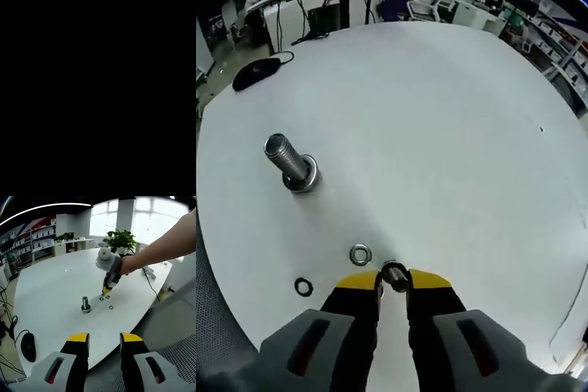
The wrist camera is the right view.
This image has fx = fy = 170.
From this vantage point, how far off is the threaded stud located at (288, 161)?
(a) 4.9 cm (b) 23.1 cm (c) 10.6 cm (d) 2.2 cm
c

From this vantage point, how far off is the white table located at (457, 148)?
(a) 9.4 cm (b) 36.6 cm (c) 18.5 cm
c

From this vantage point, how far off is pixel (242, 236)?
(a) 12.9 cm (b) 7.5 cm
a

From this vantage point, how far off is pixel (343, 172)?
(a) 23.7 cm (b) 16.1 cm
b

From this vantage point, how far off is pixel (299, 113)?
(a) 17.7 cm (b) 5.2 cm (c) 9.6 cm
a

From this vantage point, how far off is pixel (278, 129)?
(a) 4.2 cm (b) 8.4 cm (c) 16.8 cm (d) 2.1 cm
c

the depth at pixel (299, 170)?
(a) 7.4 cm (b) 12.6 cm (c) 4.4 cm
b

